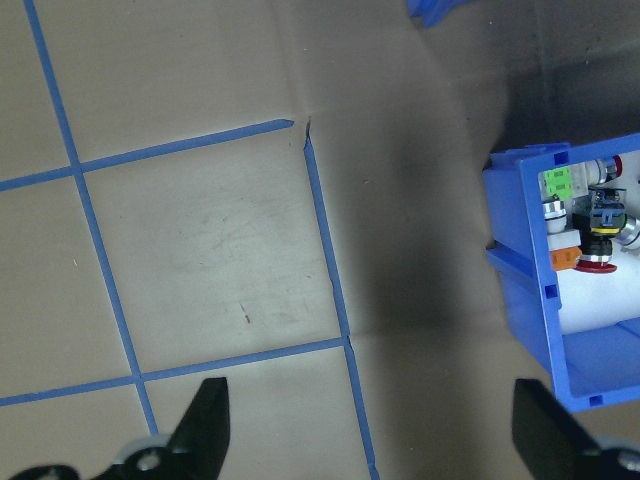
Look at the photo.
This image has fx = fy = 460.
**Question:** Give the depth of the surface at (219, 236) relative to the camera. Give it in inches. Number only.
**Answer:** 19.2

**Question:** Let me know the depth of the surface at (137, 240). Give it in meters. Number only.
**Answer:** 0.492

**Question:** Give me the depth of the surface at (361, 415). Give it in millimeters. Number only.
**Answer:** 518

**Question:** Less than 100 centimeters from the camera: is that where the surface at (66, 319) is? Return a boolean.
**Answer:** true

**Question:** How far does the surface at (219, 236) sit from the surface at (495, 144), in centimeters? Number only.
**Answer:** 29.7

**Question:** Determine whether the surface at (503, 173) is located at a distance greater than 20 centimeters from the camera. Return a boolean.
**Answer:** true

